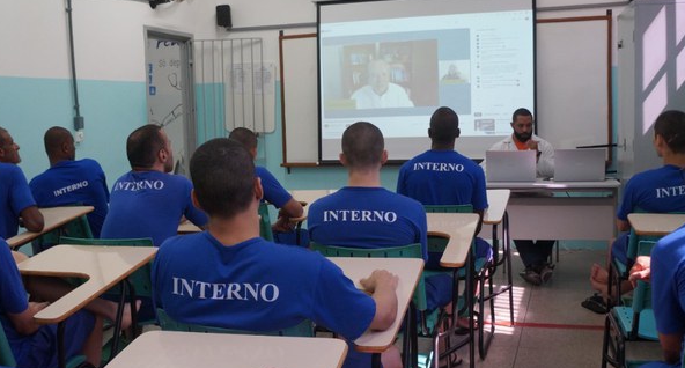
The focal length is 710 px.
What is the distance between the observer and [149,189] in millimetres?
3279

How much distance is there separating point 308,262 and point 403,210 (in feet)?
3.55

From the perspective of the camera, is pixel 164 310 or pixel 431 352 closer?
pixel 164 310

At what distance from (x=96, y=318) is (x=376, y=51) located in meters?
4.73

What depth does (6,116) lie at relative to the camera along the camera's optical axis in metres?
4.83

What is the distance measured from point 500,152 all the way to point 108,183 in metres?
3.25

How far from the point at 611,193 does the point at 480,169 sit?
192cm

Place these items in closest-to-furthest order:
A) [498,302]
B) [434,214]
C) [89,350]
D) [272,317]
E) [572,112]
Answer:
[272,317] < [89,350] < [434,214] < [498,302] < [572,112]

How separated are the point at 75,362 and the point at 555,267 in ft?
13.8

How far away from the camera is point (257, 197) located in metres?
1.90

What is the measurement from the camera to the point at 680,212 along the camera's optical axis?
3.51 metres

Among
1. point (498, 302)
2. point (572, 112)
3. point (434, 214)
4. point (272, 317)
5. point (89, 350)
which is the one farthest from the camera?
point (572, 112)

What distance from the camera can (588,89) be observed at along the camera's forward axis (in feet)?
20.9

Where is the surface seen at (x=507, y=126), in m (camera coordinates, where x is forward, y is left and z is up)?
(6.64, -1.54, 0.54)

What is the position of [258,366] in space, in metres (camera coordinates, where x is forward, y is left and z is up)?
(1.49, 0.18, -0.39)

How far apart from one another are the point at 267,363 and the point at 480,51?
18.3 feet

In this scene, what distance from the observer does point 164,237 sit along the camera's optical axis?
3262 mm

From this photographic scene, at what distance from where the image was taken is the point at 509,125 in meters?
6.64

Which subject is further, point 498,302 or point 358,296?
point 498,302

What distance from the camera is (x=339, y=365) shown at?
150 cm

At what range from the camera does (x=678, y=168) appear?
351 centimetres

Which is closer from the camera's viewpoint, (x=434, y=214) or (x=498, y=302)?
(x=434, y=214)

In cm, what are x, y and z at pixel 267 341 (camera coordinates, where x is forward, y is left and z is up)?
(162, 17, -36)
